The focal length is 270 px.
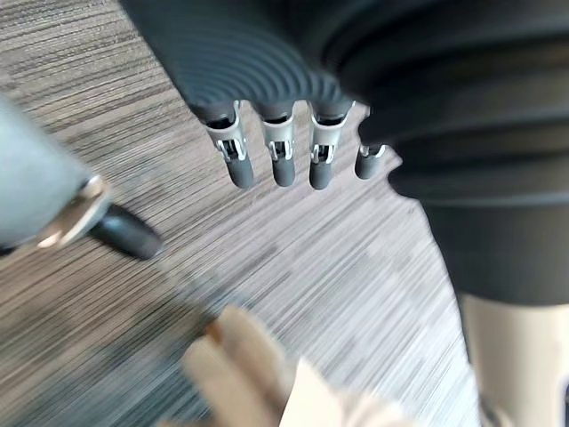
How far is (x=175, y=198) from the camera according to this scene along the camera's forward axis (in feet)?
1.661

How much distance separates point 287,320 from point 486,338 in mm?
603

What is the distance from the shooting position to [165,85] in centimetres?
49.0

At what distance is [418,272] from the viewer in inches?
34.97

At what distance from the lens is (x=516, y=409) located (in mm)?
69

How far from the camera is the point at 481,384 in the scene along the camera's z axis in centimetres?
7.5

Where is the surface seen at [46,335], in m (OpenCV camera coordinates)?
(-0.385, 0.179, 0.419)

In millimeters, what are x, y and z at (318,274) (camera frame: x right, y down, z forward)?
(68, 134, 681)

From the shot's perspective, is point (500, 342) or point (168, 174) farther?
point (168, 174)

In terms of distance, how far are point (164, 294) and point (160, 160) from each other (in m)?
0.248

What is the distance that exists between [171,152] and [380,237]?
1.951ft

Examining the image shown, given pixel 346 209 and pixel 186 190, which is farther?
pixel 346 209

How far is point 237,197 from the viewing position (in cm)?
57.1

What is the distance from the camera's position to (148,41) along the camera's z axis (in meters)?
0.065

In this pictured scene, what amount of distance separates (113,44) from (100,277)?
1.280 feet

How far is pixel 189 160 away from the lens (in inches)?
20.32

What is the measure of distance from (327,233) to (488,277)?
63.9 centimetres

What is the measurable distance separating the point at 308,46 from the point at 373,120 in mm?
22

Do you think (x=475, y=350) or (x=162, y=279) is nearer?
(x=475, y=350)

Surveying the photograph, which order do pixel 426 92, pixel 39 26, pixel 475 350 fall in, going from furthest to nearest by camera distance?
pixel 39 26 → pixel 475 350 → pixel 426 92

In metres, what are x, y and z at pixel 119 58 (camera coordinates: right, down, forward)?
(-0.292, -0.277, 0.455)

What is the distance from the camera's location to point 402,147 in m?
0.062

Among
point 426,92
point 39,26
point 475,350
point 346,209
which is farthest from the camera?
point 346,209
